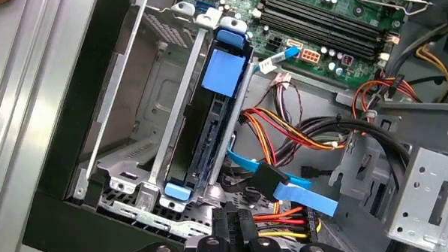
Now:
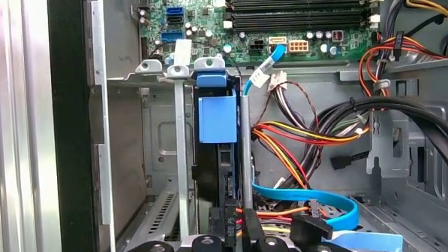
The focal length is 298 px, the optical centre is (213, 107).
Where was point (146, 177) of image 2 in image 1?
[135, 122]
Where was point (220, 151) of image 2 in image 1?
[215, 101]
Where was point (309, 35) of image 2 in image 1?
[323, 50]
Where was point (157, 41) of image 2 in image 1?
hidden
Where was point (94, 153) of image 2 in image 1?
[113, 60]
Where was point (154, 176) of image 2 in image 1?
[142, 123]
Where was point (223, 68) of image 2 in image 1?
[244, 31]
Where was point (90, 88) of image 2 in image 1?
[130, 5]
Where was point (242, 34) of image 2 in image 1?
[265, 28]
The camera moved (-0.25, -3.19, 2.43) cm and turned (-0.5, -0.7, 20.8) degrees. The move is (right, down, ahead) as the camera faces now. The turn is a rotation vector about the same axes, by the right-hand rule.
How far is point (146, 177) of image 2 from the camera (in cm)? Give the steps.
Match in image 1: (135, 122)
Lens distortion: small
Without the rotation = (135, 122) rotated by (0.5, 0.7, -20.8) degrees = (149, 145)
Shift in y = 145 - 177 = -32 px
Pixels from centre = 145 - 107 = 38 px
Depth = (focal length * move down - pixels from centre * move ahead) / shift = (298 * (-3.19) - 38 * 2.43) / (-32) = (-950.62 - 92.34) / (-32) = -1042.96 / (-32) = 32.6 cm
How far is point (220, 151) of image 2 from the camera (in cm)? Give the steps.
Match in image 1: (215, 101)
Lens distortion: small
Without the rotation = (215, 101) rotated by (0.5, 0.7, -20.8) degrees = (216, 97)
Shift in y = 97 - 151 = -54 px
Pixels from centre = 97 - 107 = -10 px
Depth = (focal length * move down - pixels from centre * move ahead) / shift = (298 * (-3.19) - (-10) * 2.43) / (-54) = (-950.62 - (-24.3)) / (-54) = -926.32 / (-54) = 17.2 cm
